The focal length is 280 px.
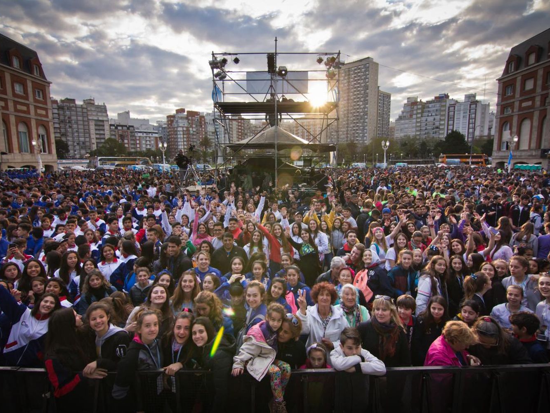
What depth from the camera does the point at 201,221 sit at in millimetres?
7439

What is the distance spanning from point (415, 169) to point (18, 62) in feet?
155

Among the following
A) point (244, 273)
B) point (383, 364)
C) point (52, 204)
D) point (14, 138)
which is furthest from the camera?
point (14, 138)

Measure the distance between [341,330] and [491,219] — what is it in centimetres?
720

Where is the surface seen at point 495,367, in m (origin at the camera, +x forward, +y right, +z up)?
(2.44, 1.89, -1.38)

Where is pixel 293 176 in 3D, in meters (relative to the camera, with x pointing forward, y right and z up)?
(14.92, 1.00, 1.59)

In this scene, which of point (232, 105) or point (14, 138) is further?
point (14, 138)

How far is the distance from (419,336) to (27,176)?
28.5 meters

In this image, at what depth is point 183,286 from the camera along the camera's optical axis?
11.1 feet

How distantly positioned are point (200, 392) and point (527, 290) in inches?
155

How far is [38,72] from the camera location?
35070 mm

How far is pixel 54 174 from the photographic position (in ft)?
82.6

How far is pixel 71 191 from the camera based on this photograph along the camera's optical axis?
1238 cm

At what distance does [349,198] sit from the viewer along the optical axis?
29.7ft

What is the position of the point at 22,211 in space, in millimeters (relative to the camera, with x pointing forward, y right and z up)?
(8076, -7238, -131)

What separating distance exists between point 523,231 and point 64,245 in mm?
8110

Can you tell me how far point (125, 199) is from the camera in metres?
11.2

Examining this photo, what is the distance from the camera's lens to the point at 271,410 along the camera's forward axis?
248 cm

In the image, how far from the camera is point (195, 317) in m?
2.86

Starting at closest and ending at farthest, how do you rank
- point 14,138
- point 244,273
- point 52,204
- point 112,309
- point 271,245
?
point 112,309 → point 244,273 → point 271,245 → point 52,204 → point 14,138

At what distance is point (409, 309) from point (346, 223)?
3570 mm

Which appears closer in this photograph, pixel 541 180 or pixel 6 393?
pixel 6 393

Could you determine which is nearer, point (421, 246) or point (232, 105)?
point (421, 246)
